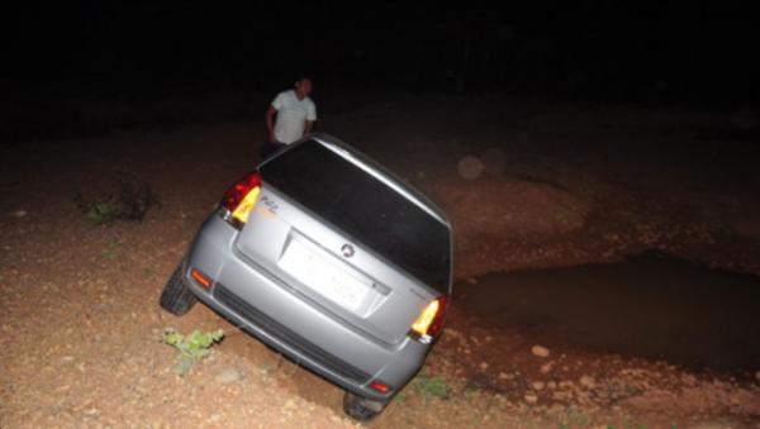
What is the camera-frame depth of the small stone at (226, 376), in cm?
375.6
